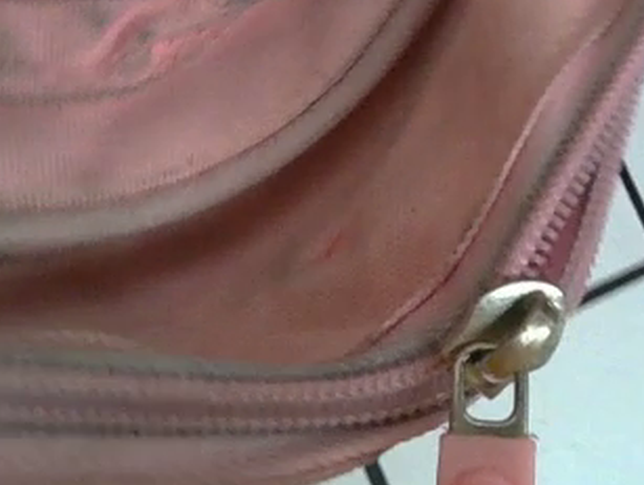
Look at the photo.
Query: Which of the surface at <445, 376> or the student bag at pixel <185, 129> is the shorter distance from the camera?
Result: surface at <445, 376>
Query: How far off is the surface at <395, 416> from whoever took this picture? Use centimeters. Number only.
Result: 10.7
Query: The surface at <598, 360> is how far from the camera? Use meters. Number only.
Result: 0.202
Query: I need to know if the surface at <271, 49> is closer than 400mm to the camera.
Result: Yes.
